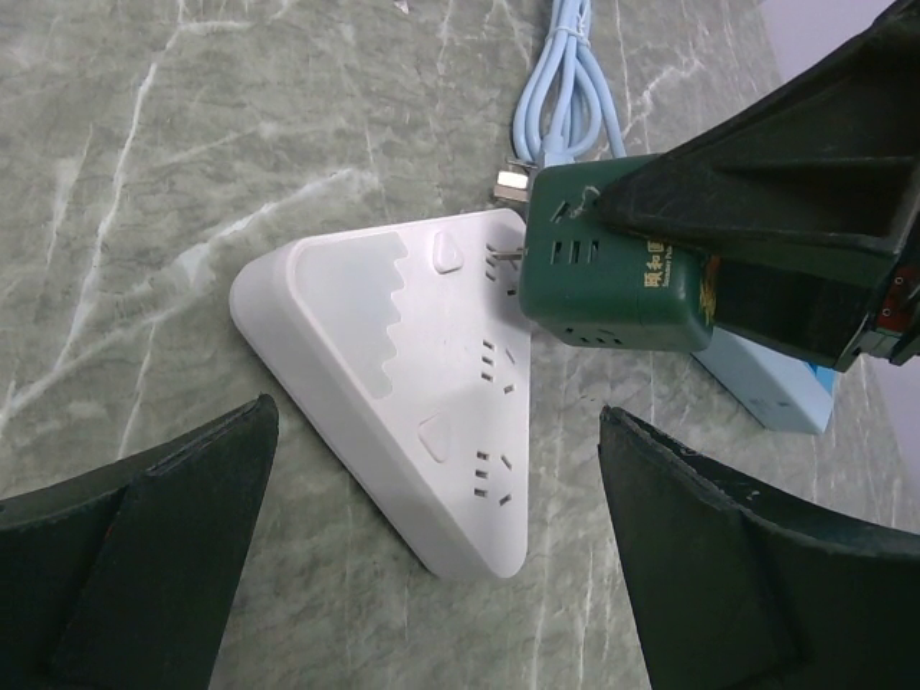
### How much do the fingers need to go left or right to get in line with the white power strip at (391, 329)?
Left 1.5 centimetres

### Range to the white power strip at (391, 329)?
17.3 centimetres

### How far must I translate sideways so my jaws align with the green plug at (598, 286)?
Right 4.9 centimetres

